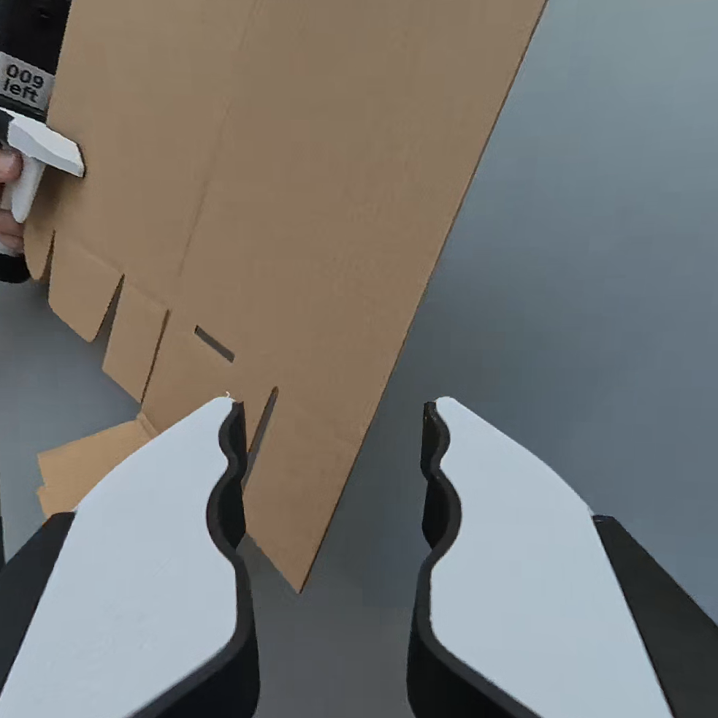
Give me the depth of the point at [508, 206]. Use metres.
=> 0.305 metres
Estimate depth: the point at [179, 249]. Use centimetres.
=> 27.1 centimetres
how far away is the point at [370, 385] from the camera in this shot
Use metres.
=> 0.170 metres
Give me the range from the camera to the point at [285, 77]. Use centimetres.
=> 22.9 centimetres
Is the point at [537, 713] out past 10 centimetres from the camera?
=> no
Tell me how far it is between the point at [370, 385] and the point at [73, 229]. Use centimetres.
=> 27.1 centimetres
